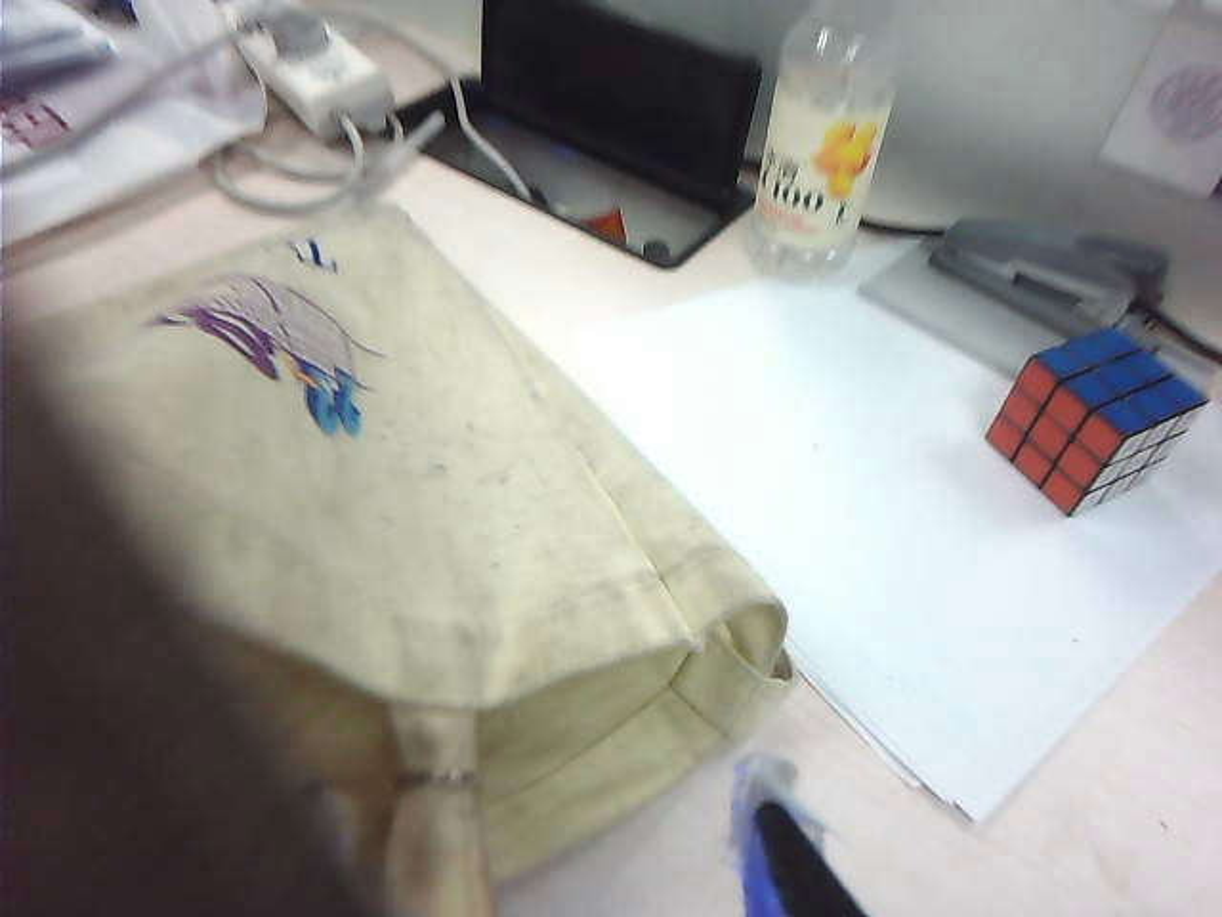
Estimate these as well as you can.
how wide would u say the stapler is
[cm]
5 centimetres
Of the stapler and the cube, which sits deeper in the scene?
the stapler
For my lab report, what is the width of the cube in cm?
8 centimetres
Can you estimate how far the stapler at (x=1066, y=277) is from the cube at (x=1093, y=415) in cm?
14 centimetres
